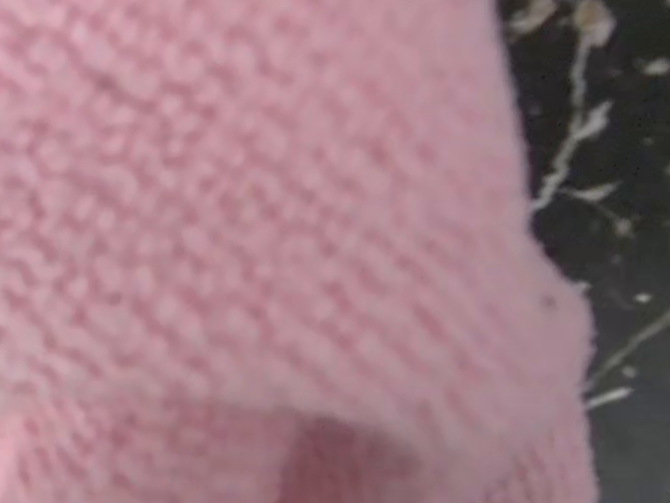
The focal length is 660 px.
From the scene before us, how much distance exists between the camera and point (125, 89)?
0.168 ft

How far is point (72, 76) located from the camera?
0.050 m

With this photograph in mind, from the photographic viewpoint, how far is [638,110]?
124 mm

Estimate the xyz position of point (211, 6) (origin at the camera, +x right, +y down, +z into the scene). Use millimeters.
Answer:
(-10, -19, 53)

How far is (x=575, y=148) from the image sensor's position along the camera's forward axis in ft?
0.414

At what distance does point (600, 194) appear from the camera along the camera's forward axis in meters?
0.128

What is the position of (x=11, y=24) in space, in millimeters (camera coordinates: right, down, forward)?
(-26, -17, 48)

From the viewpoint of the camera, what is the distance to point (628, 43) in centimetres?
12.2

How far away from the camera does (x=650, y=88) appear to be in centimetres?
12.3

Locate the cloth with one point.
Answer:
(190,145)

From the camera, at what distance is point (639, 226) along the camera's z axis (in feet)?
0.424
